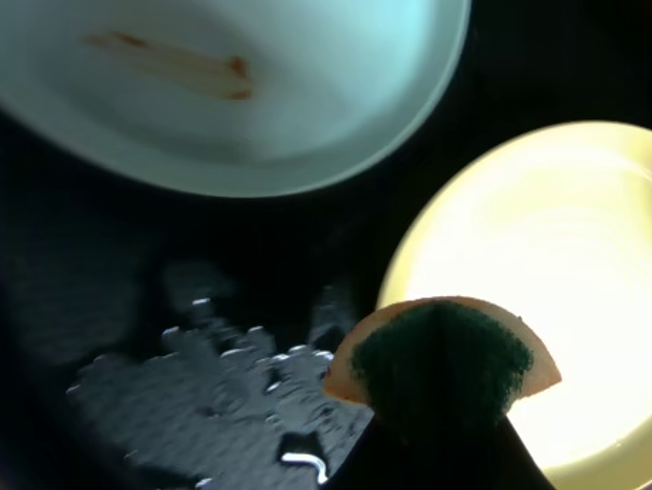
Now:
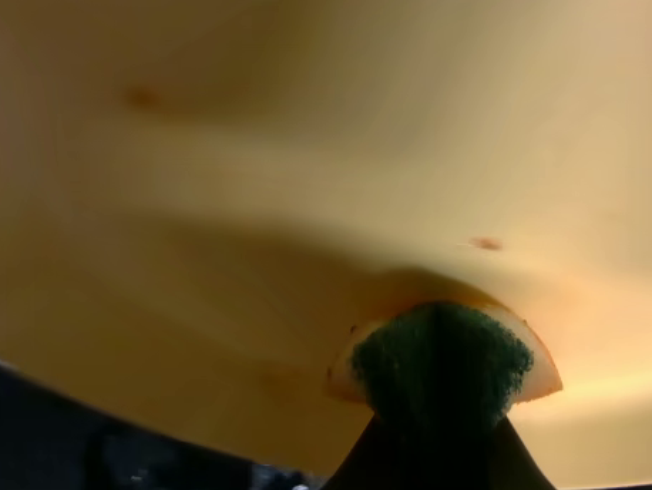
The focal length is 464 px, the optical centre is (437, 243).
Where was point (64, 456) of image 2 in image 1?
[120, 275]
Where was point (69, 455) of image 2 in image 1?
[124, 275]
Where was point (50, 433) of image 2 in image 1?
[105, 248]
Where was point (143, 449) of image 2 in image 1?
[202, 283]
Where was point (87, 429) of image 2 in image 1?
[145, 251]
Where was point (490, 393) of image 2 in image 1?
on the gripper
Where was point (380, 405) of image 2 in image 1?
on the gripper
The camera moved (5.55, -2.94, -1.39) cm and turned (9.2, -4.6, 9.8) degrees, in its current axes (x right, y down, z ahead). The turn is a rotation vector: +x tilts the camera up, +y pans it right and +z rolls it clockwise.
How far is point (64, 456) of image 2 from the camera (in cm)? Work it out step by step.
Match in image 1: (120, 275)
Lens distortion: small
Corrected for the turn = (120, 275) rotated by (-9.2, 4.6, -9.8) degrees = (179, 398)
Parallax in x = 179 - 64 = 115 px
Pixels from centre = 179 - 437 = -258 px
Depth = (focal length · move right - pixels from centre · move ahead) / parallax = (464 · 5.55 - (-258) · (-1.39)) / 115 = (2575.2 - 358.62) / 115 = 2216.58 / 115 = 19.3 cm
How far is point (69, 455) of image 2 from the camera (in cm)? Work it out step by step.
Match in image 1: (124, 275)
Lens distortion: small
Corrected for the turn = (124, 275) rotated by (-9.2, 4.6, -9.8) degrees = (182, 397)
Parallax in x = 182 - 69 = 113 px
Pixels from centre = 182 - 437 = -255 px
Depth = (focal length · move right - pixels from centre · move ahead) / parallax = (464 · 5.55 - (-255) · (-1.39)) / 113 = (2575.2 - 354.45) / 113 = 2220.75 / 113 = 19.7 cm
